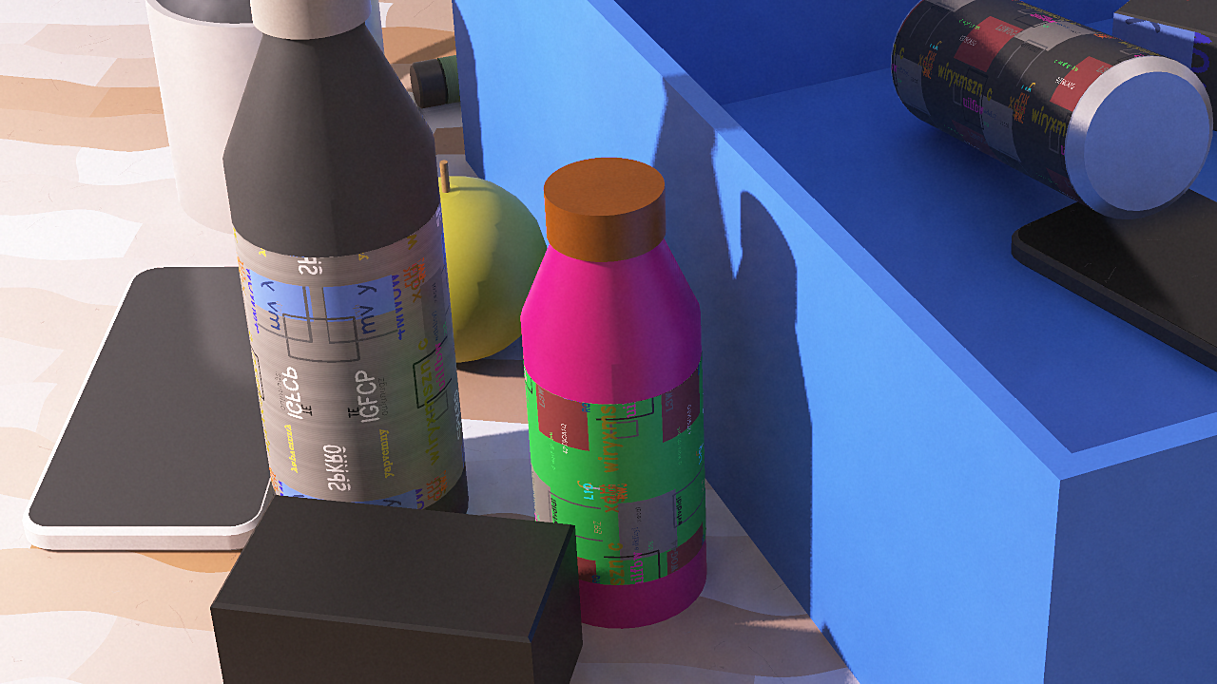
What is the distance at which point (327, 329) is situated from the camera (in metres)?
0.584

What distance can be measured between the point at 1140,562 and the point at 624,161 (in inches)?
6.69

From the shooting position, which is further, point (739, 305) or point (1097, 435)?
point (1097, 435)

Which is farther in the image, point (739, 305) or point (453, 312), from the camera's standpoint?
point (453, 312)

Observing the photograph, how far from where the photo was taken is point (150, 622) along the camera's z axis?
61.0 cm

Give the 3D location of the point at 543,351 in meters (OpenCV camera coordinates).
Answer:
(-0.016, 0.002, 0.560)

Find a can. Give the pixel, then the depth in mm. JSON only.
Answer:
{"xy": [1056, 101], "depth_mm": 706}

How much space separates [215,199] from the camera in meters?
0.784

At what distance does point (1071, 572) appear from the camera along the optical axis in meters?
0.462

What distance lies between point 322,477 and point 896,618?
0.543 feet

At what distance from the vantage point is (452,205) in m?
0.686

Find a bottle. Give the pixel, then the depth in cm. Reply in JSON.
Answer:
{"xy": [617, 394], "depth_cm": 55.9}

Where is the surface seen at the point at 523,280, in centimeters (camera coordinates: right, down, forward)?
(-2.6, -1.9, 68.8)

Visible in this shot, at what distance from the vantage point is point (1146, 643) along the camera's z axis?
0.483m

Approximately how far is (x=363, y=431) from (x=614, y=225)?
0.104 meters

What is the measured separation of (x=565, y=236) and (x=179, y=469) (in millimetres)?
170

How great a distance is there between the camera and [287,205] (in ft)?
1.855

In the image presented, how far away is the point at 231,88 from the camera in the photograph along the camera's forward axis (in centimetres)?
75.5
